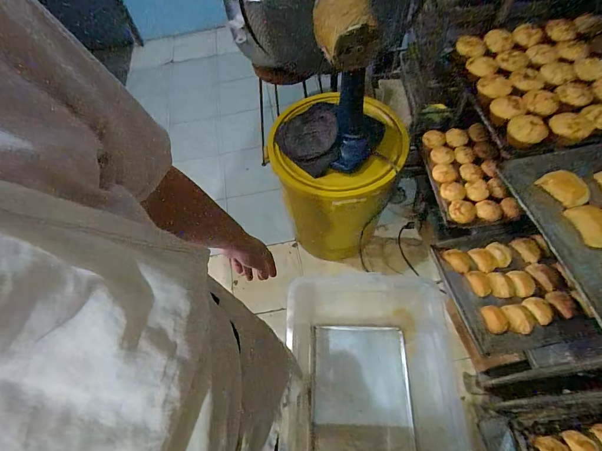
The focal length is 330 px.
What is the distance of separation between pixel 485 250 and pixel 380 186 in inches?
13.96

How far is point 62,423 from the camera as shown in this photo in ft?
0.50

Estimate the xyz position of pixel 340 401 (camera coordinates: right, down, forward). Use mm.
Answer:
(136, 611, 1141)

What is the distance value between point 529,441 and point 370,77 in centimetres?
127.7

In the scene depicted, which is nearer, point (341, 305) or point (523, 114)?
point (523, 114)

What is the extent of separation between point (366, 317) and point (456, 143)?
0.67m

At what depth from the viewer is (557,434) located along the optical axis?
0.73m

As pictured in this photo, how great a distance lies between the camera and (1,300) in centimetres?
11.7

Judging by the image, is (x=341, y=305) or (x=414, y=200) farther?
(x=414, y=200)

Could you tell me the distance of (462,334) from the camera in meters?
1.09

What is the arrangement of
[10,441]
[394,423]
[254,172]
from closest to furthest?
[10,441] → [394,423] → [254,172]

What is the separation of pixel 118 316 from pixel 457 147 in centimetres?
105.0

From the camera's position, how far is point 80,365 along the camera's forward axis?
0.15 m

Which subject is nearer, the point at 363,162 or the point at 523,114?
the point at 523,114

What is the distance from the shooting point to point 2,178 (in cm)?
13.3

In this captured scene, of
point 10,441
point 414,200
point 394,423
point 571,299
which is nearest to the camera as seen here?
point 10,441

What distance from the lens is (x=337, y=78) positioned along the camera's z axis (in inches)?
50.23

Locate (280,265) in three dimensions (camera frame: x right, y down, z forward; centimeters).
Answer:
(-9.4, 17.8, 147.8)

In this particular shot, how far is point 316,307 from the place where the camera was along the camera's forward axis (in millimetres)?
1187

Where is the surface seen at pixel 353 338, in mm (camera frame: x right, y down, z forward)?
(191, 417, 1210)

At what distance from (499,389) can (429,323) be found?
26.9 cm

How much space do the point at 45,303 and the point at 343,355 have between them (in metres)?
1.17

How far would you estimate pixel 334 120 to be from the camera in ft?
3.35
